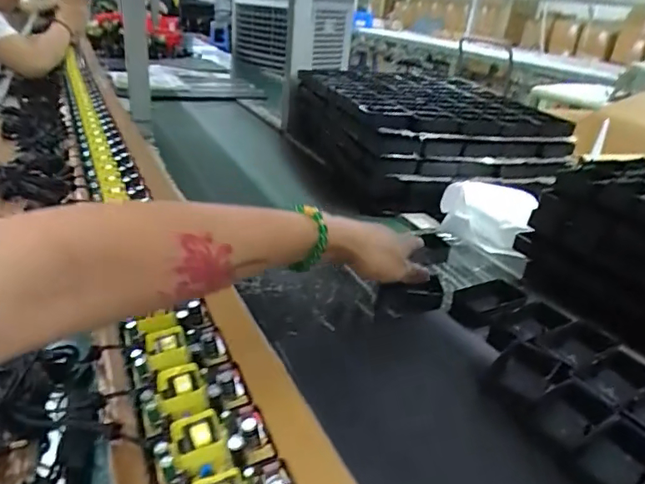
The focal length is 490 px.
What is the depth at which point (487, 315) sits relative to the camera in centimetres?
51.7

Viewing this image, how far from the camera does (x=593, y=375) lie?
46.3cm

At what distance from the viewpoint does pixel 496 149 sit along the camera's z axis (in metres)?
0.803

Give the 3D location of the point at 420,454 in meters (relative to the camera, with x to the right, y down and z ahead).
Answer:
(0.079, 0.173, 0.407)

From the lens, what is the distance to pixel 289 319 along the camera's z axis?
0.515 meters

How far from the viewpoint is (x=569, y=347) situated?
49.5 cm

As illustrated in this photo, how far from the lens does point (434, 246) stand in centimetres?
65.3

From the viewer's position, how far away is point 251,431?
0.278m

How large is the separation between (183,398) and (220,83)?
5.303 feet

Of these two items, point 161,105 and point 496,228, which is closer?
point 496,228

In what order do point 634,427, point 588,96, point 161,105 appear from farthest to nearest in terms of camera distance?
point 588,96 → point 161,105 → point 634,427

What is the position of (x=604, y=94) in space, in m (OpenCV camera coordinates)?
(1.296, -0.678, 2.340)

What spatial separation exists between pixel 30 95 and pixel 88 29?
1.101 m

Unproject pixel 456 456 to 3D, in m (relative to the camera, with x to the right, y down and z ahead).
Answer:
(0.107, 0.171, 0.402)

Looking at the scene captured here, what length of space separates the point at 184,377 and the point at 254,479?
0.268 ft

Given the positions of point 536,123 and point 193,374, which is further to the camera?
point 536,123

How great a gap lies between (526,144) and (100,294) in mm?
738

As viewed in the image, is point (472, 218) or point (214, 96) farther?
point (214, 96)

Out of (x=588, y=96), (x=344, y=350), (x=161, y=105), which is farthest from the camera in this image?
(x=588, y=96)

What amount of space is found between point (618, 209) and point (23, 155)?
2.954 feet

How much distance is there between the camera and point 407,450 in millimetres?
409

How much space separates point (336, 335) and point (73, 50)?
1.437 metres

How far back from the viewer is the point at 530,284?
24.41 inches
